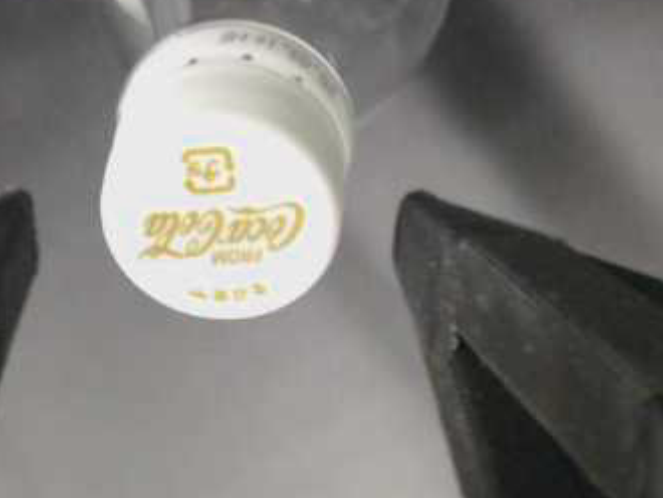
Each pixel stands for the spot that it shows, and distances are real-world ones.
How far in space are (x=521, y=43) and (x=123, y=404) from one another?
0.601 feet

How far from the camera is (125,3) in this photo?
220 millimetres

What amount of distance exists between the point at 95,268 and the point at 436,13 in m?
0.20

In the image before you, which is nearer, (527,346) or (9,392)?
(527,346)

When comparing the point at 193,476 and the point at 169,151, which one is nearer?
the point at 169,151

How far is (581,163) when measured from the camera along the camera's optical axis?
0.38m

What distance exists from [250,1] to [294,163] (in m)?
0.05

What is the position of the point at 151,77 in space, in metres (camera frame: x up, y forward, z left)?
(0.023, 0.172, 0.024)

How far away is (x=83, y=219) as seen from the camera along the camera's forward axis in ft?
1.32

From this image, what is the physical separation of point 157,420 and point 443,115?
150 mm

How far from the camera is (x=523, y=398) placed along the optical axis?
0.376 feet

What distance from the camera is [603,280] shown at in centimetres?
11.8

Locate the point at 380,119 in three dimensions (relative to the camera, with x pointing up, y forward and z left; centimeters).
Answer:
(3.7, 37.8, -1.4)

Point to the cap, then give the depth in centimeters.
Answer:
[228, 197], 16.3 centimeters

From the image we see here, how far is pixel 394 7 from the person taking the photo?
8.85 inches

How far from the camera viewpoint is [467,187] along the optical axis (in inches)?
15.31

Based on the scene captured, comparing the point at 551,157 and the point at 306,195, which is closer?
the point at 306,195

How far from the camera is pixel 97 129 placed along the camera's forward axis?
1.263ft
